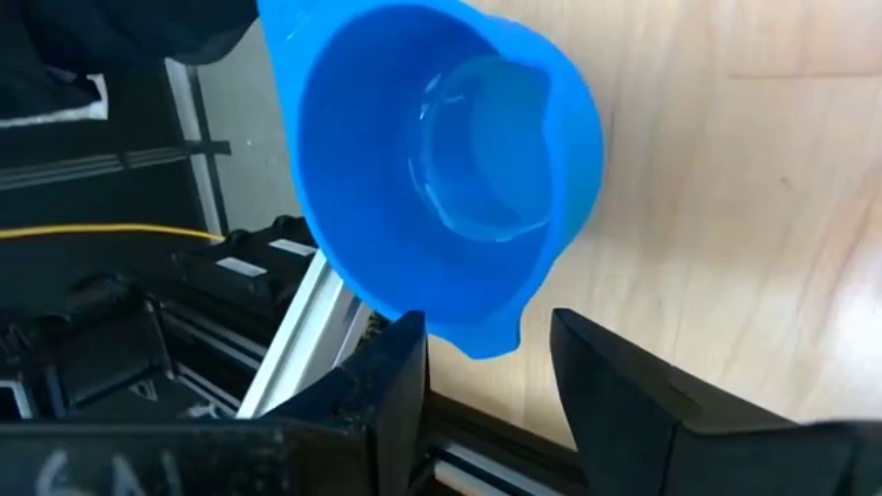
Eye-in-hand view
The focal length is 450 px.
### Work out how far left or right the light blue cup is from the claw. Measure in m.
0.012 meters left

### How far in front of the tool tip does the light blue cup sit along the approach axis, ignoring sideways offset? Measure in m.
~0.051 meters

